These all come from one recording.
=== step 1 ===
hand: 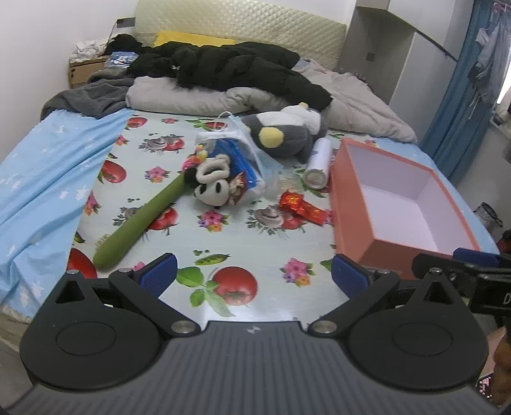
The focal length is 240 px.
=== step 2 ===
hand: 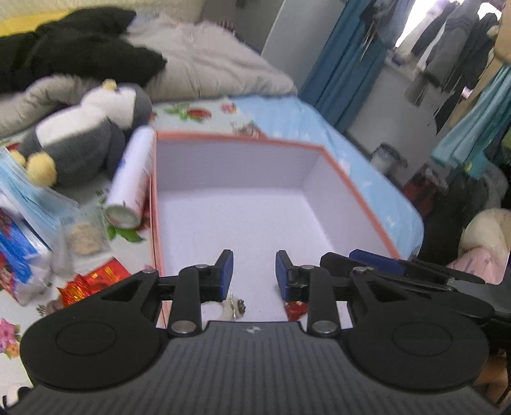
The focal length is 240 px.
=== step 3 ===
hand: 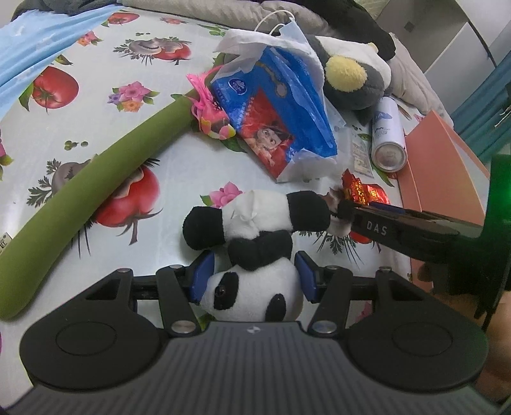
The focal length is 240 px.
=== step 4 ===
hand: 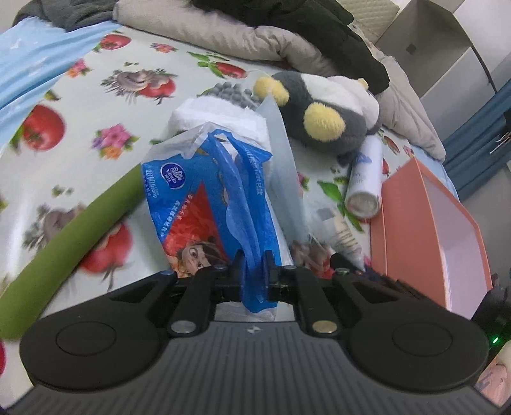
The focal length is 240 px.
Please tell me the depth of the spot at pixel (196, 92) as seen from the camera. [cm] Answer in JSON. {"result_cm": 35.3}
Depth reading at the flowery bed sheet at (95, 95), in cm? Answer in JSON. {"result_cm": 26.5}
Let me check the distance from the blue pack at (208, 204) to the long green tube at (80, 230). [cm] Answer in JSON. {"result_cm": 12.3}
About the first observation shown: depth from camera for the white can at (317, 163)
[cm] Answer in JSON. {"result_cm": 56.0}
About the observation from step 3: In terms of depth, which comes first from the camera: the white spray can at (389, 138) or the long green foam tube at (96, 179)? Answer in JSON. {"result": "long green foam tube"}
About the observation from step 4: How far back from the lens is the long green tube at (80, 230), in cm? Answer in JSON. {"result_cm": 16.7}
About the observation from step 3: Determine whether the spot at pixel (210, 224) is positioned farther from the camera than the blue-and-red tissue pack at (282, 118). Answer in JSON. {"result": false}
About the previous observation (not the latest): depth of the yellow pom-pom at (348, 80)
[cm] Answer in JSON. {"result_cm": 26.9}
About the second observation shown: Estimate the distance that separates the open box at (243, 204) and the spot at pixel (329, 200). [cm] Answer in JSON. {"result_cm": 15.9}
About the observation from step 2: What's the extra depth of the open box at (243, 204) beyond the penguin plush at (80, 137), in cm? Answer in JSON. {"result_cm": 15.8}
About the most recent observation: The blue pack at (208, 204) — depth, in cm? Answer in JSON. {"result_cm": 16.5}
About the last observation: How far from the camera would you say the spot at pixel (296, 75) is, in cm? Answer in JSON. {"result_cm": 35.1}
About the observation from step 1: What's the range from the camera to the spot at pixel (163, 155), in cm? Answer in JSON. {"result_cm": 55.7}
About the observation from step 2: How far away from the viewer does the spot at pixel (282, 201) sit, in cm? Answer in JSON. {"result_cm": 46.7}
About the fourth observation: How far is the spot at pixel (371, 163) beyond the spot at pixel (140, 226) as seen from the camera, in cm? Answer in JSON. {"result_cm": 15.9}
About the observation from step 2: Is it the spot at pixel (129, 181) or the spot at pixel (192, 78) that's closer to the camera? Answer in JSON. {"result": "spot at pixel (129, 181)"}
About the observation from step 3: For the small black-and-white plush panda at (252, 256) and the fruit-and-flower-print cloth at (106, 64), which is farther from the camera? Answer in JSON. {"result": "fruit-and-flower-print cloth"}
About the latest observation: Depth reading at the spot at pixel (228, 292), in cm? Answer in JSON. {"result_cm": 9.3}
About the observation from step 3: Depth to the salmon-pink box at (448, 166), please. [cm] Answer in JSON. {"result_cm": 24.3}
